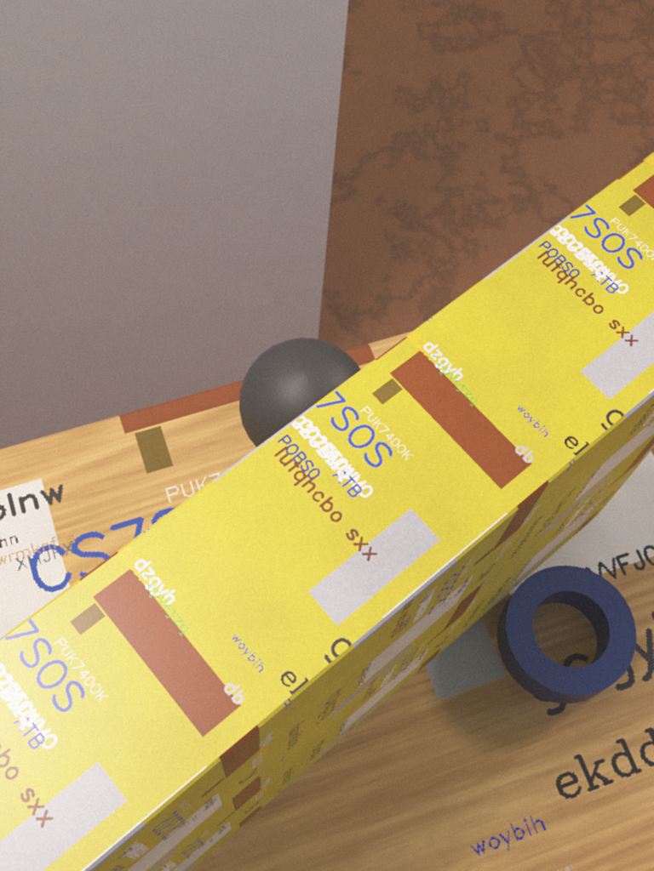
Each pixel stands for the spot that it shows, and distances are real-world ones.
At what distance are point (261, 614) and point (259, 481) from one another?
0.110ft

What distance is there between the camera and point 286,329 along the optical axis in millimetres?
1170

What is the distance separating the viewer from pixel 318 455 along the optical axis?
271 mm

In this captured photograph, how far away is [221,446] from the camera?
19.26 inches

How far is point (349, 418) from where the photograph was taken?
27.6 centimetres

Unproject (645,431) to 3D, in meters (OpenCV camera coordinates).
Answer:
(0.101, -0.001, 0.343)

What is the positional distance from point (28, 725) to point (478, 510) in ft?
0.38

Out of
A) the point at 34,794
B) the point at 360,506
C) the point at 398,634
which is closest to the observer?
the point at 34,794

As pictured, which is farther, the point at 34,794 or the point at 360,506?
the point at 360,506

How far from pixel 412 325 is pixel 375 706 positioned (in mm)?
927

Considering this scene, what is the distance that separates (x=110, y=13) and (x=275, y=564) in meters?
0.56

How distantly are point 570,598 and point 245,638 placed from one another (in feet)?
0.80

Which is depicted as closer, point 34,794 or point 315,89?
point 34,794

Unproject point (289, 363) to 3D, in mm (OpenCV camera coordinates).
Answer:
(-15, -30, 446)

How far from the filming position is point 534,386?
0.28 m

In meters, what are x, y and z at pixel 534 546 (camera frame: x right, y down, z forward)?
(0.073, 0.039, 0.381)

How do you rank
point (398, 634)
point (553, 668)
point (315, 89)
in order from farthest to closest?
point (315, 89)
point (553, 668)
point (398, 634)

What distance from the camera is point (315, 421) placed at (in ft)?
0.90

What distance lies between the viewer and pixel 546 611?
46.6 cm

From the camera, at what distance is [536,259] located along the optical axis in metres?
0.30

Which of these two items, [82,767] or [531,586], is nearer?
[82,767]

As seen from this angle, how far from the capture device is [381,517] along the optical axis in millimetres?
265

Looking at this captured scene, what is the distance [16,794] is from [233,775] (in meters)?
0.06
